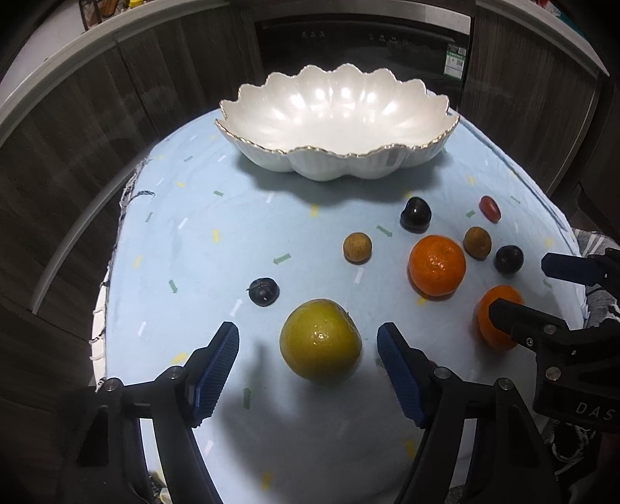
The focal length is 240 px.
- nearest pick (the pale blue cloth at pixel (200, 233), the yellow-green fruit at pixel (321, 342)): The yellow-green fruit
- distance from camera to the white scalloped bowl at pixel (337, 116): 29.6 centimeters
- extra depth of point (350, 62) over point (382, 282): 26.7 centimeters
- true distance the yellow-green fruit at pixel (321, 342) to the white scalloped bowl at pixel (337, 116): 31.4 centimeters
- point (456, 170) distance from lens: 22.8 centimeters
- point (413, 442) ↔ point (456, 170) distance: 27.9 centimeters
- real distance point (147, 208) to the pale blue cloth at pixel (200, 233): 11.1 centimeters
